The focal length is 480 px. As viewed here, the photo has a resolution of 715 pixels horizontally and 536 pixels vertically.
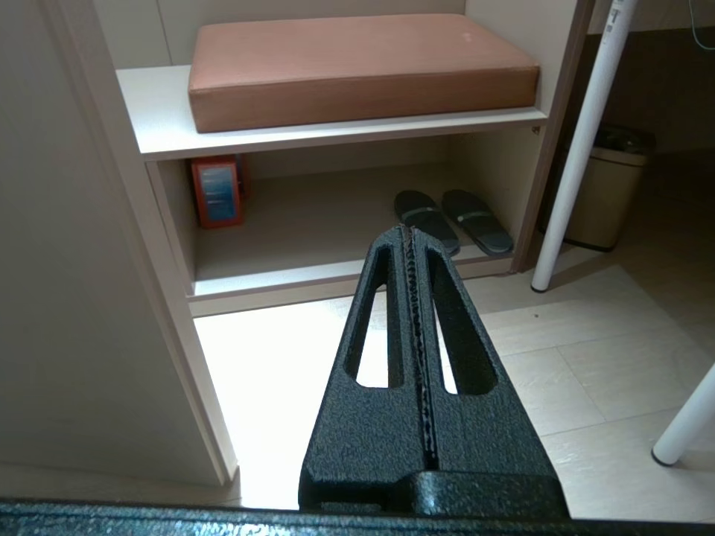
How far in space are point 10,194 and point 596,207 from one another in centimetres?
123.6

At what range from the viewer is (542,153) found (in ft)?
3.450

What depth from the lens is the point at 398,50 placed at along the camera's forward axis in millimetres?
1019

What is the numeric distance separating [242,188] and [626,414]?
42.71 inches

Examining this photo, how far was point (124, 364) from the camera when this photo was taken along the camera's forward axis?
0.624 m

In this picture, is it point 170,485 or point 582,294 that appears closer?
point 170,485

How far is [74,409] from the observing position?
2.339ft

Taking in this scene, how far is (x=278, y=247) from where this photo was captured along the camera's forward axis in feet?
4.029

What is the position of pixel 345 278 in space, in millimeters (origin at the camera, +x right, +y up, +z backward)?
(-29, -25, -1153)

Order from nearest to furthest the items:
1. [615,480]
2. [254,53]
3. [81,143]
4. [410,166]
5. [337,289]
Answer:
[81,143]
[615,480]
[254,53]
[337,289]
[410,166]

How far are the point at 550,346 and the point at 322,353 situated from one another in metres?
0.492

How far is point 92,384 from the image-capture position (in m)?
0.662

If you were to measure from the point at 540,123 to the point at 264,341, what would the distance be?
74.7 cm

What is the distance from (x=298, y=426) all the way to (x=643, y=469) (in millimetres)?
618

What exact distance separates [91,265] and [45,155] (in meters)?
0.128

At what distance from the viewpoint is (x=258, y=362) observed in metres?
1.024

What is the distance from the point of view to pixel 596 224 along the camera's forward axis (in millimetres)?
1270

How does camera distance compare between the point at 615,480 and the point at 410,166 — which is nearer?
the point at 615,480

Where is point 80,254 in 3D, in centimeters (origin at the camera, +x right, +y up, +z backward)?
(-29.1, 1.4, -50.4)

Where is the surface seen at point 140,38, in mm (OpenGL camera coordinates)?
(-533, 564, -1179)

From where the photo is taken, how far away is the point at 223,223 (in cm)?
128.9

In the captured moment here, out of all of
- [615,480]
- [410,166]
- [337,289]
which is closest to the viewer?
[615,480]

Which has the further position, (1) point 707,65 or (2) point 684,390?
(1) point 707,65
